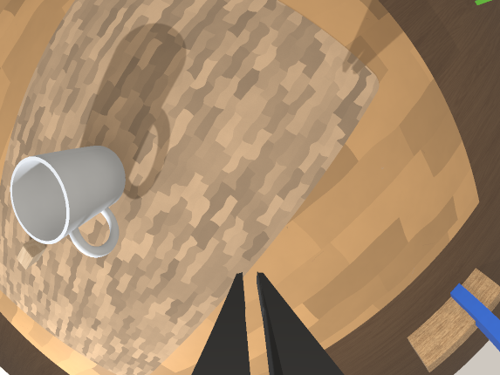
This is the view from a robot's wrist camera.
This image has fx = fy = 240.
Q: Where do I need to move, side to side and up and down, to be pointing at the mug? A rough figure will do.
A: Needs 13 centimeters to the left and 4 centimeters up to point at the mug.
Q: What forward advance puts the fingertips level with the block? A rough figure will do.
A: That'd be 10 centimeters.
Q: relative position of the surface at x=34, y=185 wrt fingertips in gripper coords
A rough figure will do.
A: The surface at x=34, y=185 is 19 centimeters to the left, 4 centimeters up and 6 centimeters forward.
Q: To line the hand up with the surface at x=190, y=62, how far left or right, and how far up or down? A rough figure will do.
A: 5 centimeters to the left and 15 centimeters up in the tool frame.
Q: Say whether the arm needs to shift left or right to align with the block.
A: Left, that's it.
